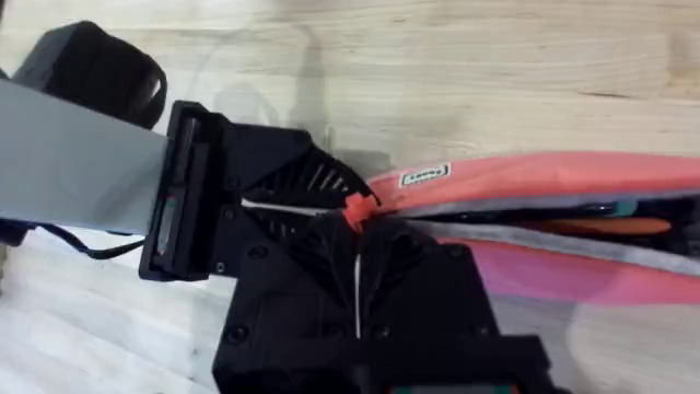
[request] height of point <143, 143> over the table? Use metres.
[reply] Point <143, 143> is 0.182 m above the table.
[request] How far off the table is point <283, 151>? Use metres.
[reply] Point <283, 151> is 0.135 m above the table.
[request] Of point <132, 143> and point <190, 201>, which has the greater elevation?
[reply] The one that's higher is point <132, 143>.
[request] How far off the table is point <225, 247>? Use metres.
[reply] Point <225, 247> is 0.146 m above the table.
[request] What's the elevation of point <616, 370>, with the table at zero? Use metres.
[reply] Measured up from the table, point <616, 370> is at 0.000 m.
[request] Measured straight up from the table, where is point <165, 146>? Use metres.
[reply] Point <165, 146> is 0.169 m above the table.
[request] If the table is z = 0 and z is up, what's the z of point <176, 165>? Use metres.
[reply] Point <176, 165> is 0.166 m above the table.
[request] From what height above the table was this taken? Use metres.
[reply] The camera is 0.327 m above the table.
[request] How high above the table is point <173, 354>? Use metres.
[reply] Measured up from the table, point <173, 354> is at 0.000 m.
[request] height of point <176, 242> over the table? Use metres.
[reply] Point <176, 242> is 0.167 m above the table.
